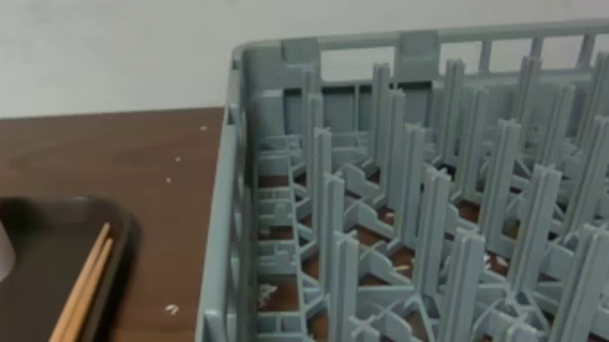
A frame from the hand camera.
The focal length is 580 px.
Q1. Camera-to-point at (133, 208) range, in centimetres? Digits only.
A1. 43.9

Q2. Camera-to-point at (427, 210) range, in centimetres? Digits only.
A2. 31.6

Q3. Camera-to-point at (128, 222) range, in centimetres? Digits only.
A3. 41.0

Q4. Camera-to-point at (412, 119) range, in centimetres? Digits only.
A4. 48.5

